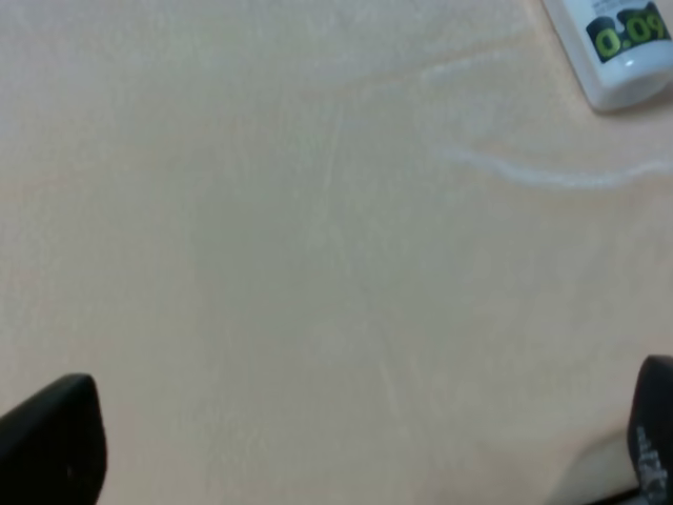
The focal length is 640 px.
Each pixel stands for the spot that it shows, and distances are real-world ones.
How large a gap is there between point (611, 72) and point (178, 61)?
0.277 metres

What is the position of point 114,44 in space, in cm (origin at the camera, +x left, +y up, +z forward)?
(15.0, 14.0, 42.5)

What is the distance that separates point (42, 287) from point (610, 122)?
0.376 metres

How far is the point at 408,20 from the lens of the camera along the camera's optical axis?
0.450 meters

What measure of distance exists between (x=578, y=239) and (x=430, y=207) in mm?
96

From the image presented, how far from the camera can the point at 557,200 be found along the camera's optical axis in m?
0.416

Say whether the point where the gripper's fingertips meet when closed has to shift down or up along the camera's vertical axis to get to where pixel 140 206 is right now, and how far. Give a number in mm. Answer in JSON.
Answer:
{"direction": "up", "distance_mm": 60}

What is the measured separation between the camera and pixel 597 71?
40.7 cm

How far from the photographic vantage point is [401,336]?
0.375 metres

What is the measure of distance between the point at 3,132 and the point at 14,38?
69mm

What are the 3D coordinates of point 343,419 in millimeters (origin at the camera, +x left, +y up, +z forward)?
(-1, -91, 356)

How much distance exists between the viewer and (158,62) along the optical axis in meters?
0.423

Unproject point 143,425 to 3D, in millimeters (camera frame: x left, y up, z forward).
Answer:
(107, -91, 347)

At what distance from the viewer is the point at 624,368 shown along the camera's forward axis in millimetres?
378

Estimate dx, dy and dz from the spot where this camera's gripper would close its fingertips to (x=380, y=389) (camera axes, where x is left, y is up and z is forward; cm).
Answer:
(-1.8, -4.6, 24.0)

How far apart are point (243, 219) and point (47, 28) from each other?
0.186 metres

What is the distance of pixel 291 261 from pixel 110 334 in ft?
0.364

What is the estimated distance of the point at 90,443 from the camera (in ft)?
0.385

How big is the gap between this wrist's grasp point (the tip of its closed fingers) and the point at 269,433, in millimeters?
240

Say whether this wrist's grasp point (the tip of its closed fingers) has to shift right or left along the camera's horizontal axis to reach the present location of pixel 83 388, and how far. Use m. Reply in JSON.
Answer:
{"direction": "left", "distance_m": 0.049}

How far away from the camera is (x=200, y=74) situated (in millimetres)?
423

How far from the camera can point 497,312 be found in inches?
15.25
